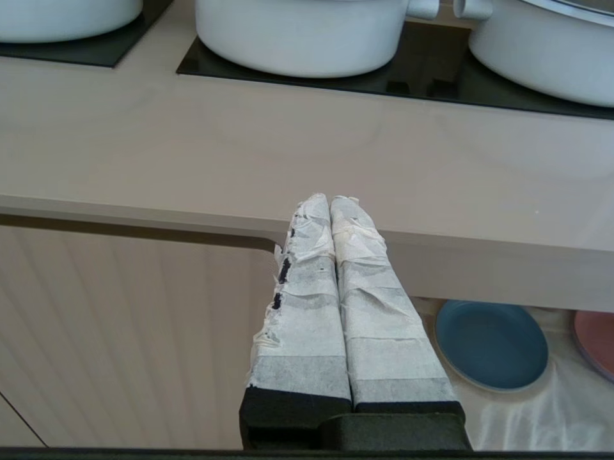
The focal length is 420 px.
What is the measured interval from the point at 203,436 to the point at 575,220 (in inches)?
23.99

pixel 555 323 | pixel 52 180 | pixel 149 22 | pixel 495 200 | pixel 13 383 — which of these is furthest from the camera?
pixel 555 323

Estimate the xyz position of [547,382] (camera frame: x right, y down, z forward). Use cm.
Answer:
(41.3, 26.2, 72.2)

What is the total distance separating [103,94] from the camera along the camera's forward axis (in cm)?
49.1

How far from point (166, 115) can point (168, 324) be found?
234mm

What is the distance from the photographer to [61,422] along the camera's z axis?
2.117 feet

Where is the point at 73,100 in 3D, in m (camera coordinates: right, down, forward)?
(-0.270, -0.150, 0.474)

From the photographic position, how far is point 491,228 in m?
0.390

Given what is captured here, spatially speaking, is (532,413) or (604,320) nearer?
(532,413)

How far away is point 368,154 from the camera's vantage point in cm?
45.8

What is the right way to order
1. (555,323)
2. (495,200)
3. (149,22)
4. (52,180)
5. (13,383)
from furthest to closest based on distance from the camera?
(555,323) → (149,22) → (13,383) → (495,200) → (52,180)

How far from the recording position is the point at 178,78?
0.541 m

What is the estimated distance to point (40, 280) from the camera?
0.411 meters

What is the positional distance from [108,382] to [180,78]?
16.39 inches

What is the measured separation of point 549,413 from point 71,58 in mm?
923

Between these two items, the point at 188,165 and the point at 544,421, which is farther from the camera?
the point at 544,421

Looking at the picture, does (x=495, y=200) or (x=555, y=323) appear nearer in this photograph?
(x=495, y=200)

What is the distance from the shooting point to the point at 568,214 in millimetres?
420

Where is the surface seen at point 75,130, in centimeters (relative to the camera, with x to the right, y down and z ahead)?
(-24.3, -10.6, 43.3)

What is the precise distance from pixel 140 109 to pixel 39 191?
0.163m

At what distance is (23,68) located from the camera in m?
0.518

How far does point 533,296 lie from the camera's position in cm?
44.5

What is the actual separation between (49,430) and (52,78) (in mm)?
557
